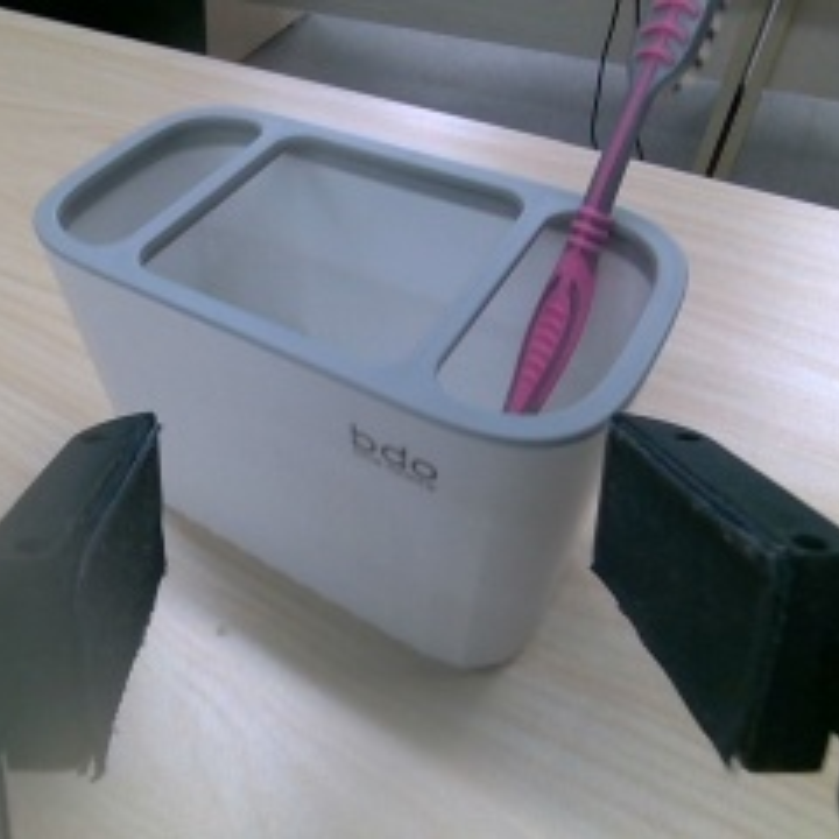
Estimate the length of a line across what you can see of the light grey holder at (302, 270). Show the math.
Real size ≈ 12.8 cm
Edges: (245, 550), (401, 149)
Apparent size = √((401 - 245)² + (550 - 149)²) = 430 px
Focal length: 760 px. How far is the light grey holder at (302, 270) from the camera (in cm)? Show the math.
Depth = focal length × real size / apparent size = 760 × 12.8 / 430 = 22.6 cm
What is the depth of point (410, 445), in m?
0.150
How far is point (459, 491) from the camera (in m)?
0.152
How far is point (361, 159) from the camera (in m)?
0.206
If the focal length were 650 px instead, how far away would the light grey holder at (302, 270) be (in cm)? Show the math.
Depth = focal length × real size / apparent size = 650 × 12.8 / 430 = 19.3 cm
